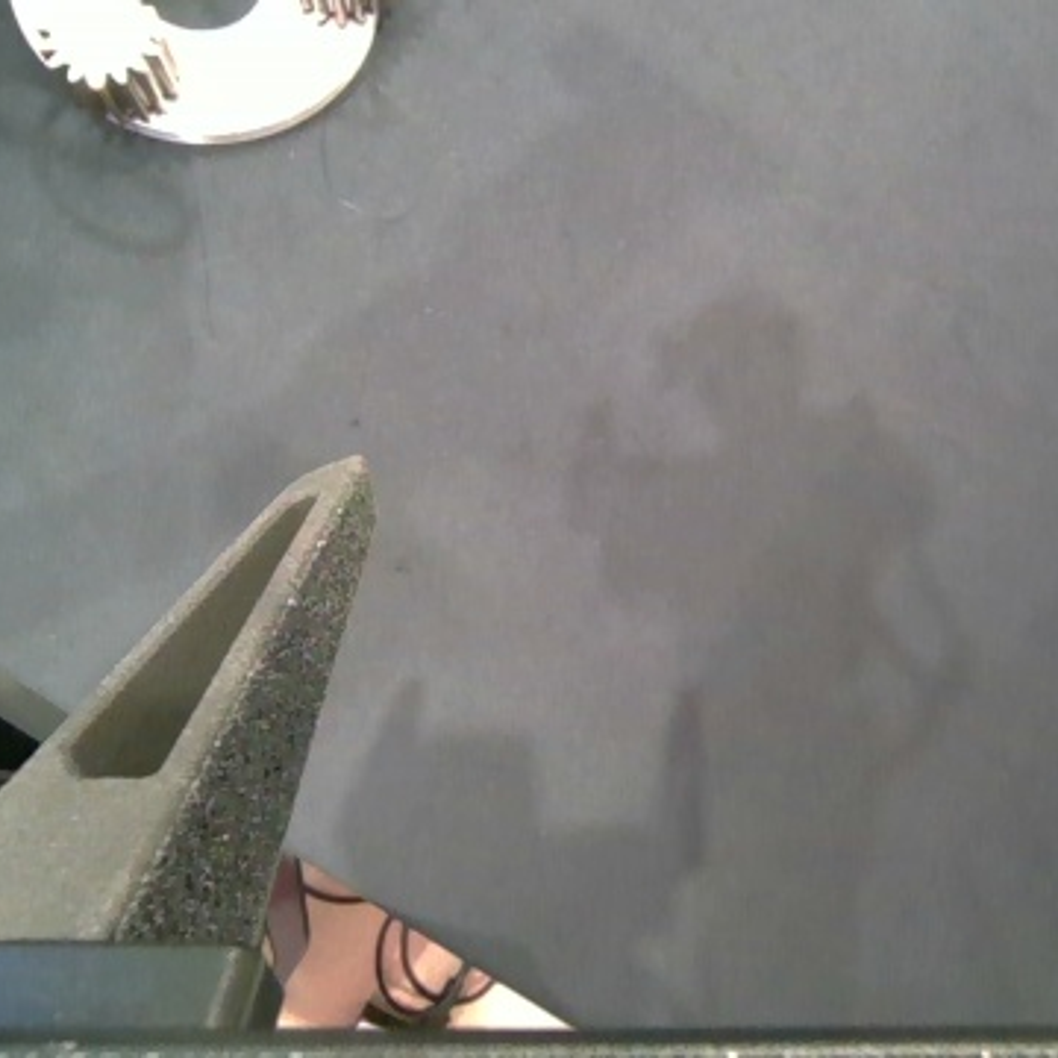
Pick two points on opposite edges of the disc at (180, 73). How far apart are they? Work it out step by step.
Actual size ≈ 10.9 cm
Endpoints: (57, 73), (357, 73)
Size in pixels = 357 − 57 = 300 px
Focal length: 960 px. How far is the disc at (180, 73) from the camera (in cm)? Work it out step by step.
Distance from the camera = focal length × actual size ÷ size in pixels = 960 × 10.9 ÷ 300 = 34.9 cm
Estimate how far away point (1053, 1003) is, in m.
0.381
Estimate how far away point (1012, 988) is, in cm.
37.9
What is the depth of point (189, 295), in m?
0.365
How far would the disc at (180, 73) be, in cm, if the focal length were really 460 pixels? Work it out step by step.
Distance from the camera = focal length × actual size ÷ size in pixels = 460 × 10.9 ÷ 300 = 16.7 cm
